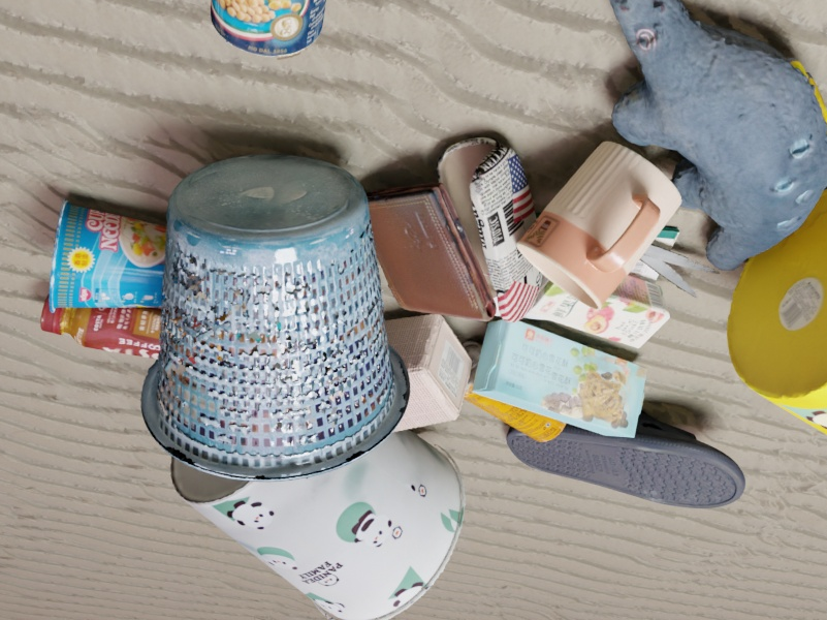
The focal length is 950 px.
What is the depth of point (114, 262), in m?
0.787
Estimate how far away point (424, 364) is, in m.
0.890
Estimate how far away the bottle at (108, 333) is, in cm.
94.0
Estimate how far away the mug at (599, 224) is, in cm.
71.8
